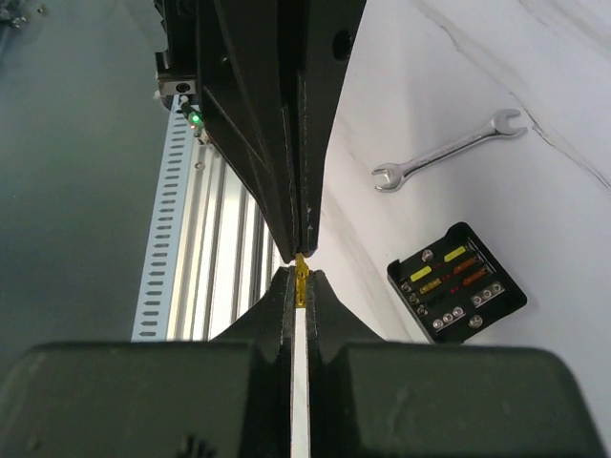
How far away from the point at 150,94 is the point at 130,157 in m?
0.102

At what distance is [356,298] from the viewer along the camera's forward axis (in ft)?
1.193

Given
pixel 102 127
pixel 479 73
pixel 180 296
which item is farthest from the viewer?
pixel 102 127

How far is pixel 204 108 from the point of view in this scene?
0.154 m

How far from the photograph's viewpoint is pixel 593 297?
325mm

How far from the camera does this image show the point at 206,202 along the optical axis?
17.34 inches

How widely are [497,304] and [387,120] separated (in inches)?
9.20

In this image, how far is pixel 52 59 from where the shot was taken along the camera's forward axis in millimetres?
604

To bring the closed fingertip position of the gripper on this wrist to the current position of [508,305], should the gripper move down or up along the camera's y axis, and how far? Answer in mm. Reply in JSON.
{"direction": "down", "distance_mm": 45}

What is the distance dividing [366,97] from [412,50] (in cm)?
9.0

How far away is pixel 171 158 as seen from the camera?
47.4 centimetres

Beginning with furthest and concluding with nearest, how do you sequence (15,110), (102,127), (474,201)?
(15,110) → (102,127) → (474,201)

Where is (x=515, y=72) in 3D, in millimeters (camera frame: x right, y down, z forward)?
(236, -182, 424)

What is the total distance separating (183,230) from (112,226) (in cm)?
10.0

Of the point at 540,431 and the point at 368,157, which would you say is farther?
the point at 368,157

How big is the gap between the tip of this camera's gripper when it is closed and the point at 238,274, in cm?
26.2

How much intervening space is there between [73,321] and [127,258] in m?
0.090

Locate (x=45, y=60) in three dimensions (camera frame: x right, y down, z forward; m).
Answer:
(-0.430, -0.280, 0.607)

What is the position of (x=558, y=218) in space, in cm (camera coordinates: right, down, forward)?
(23.8, -1.2, 35.4)

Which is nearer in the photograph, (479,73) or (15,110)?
(479,73)

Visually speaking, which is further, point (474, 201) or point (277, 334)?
point (474, 201)

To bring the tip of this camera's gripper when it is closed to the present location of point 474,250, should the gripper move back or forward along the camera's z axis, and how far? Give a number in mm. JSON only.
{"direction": "forward", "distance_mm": 183}

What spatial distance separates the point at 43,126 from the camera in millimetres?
551

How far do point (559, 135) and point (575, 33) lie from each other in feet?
0.462

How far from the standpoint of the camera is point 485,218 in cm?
36.6

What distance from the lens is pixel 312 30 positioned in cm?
11.3

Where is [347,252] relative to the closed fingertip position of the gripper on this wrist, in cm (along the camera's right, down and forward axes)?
(4.6, 0.3, 23.3)
